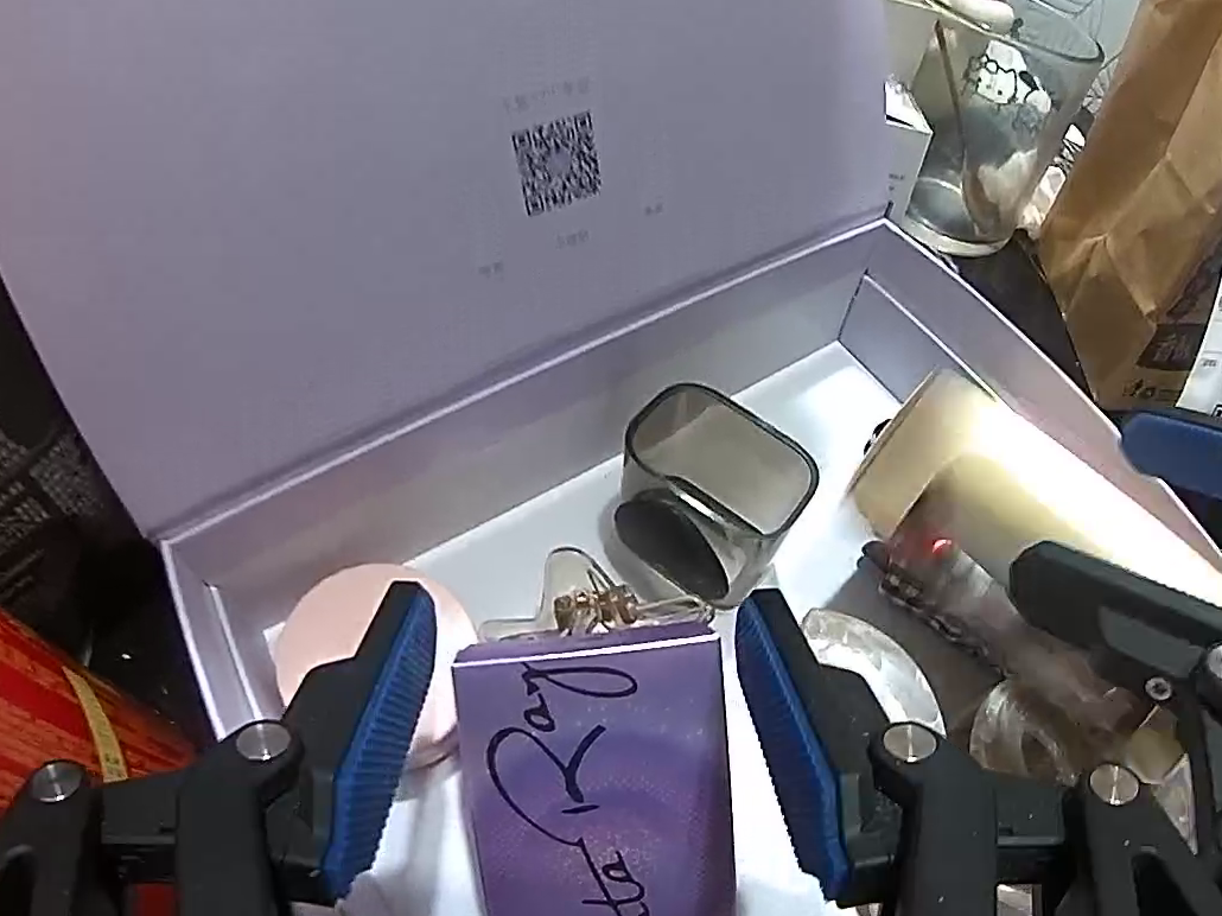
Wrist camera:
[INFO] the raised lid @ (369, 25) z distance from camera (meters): 0.114
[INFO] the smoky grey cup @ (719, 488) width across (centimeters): 4.3
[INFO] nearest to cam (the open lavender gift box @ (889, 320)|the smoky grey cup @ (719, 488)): smoky grey cup
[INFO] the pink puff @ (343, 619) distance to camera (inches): 6.4
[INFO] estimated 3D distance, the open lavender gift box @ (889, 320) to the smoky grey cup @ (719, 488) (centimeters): 10.2
